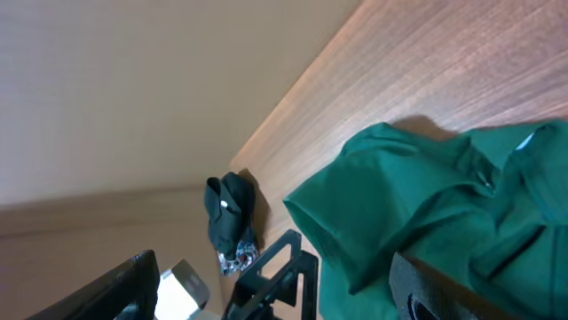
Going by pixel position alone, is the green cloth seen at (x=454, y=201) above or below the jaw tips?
Above
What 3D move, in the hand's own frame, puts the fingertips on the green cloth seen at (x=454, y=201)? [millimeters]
155 millimeters to the right; 69 millimeters down; 147 millimeters forward
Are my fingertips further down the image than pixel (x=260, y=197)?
Yep
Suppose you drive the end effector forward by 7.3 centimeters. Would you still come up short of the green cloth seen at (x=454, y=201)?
Yep
